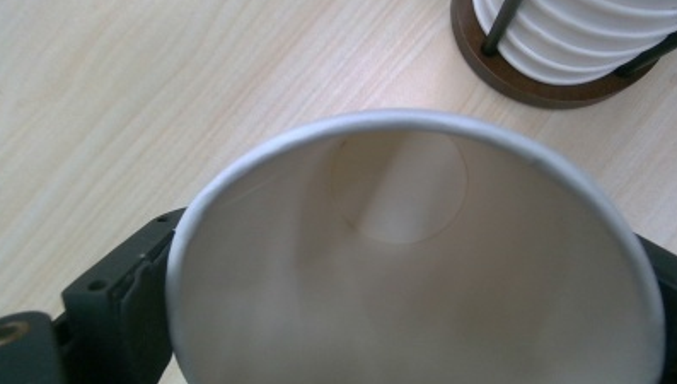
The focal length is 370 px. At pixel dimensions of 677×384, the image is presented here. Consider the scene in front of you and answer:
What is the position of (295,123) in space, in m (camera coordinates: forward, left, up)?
(0.192, 0.022, 0.035)

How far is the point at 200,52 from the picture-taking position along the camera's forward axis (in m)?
0.197

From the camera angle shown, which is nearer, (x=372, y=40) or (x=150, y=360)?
(x=150, y=360)

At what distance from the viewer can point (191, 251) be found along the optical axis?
0.068 meters

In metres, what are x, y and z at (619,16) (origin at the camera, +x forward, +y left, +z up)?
(0.129, -0.098, 0.061)

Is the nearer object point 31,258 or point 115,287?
point 115,287

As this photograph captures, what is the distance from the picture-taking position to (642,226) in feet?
0.603

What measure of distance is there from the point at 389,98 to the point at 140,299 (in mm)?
158

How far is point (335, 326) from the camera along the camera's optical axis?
0.104 meters

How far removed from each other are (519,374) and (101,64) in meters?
0.230

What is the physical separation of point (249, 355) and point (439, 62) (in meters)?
0.169

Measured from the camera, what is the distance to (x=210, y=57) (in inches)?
7.72

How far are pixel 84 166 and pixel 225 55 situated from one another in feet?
0.306

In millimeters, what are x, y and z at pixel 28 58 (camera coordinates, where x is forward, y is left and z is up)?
(197, 166, 71)

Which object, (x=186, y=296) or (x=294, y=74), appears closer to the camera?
(x=186, y=296)

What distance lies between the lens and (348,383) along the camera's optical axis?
9.3 cm

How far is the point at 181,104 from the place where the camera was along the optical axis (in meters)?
0.194

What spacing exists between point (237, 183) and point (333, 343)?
5.7 cm

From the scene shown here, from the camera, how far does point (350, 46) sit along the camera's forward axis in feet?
0.642

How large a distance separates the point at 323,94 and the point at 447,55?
0.068 metres

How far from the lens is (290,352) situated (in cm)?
9.1
